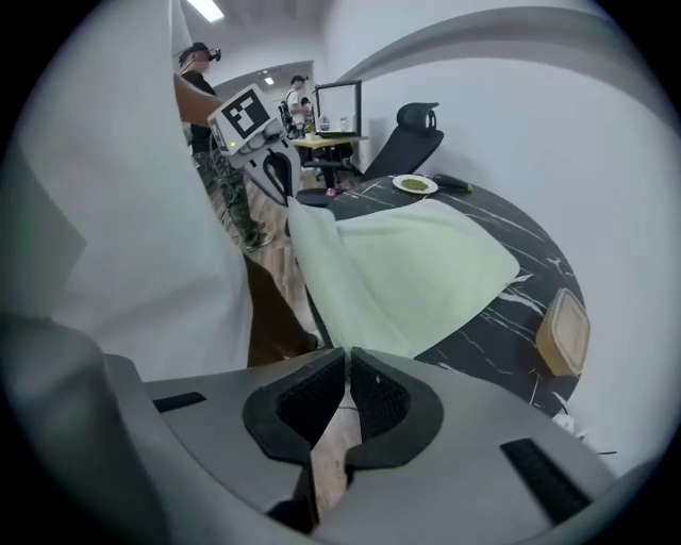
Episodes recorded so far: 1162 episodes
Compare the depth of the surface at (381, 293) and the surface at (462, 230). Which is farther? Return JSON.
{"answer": "surface at (462, 230)"}
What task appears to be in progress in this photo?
A cloth appears to be being folded or spread out on a table using hand-held grippers.
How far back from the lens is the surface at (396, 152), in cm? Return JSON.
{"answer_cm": 75.5}
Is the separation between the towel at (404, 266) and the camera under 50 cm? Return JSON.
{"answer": true}
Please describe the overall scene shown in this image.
The view shows a dark, marble-patterned table with a pale green cloth, a plate of green items and a lidded container on it. A gripper bearing a black-and-white square marker is at the cloth's edge, and another gripper's jaws fill the foreground. In the background are an office-style chair, a further table and people standing in a white-walled room.
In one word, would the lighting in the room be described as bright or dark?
Bright
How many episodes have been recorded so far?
A total of 1162 episodes have been recorded so far.
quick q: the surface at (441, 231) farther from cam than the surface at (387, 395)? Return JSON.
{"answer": true}
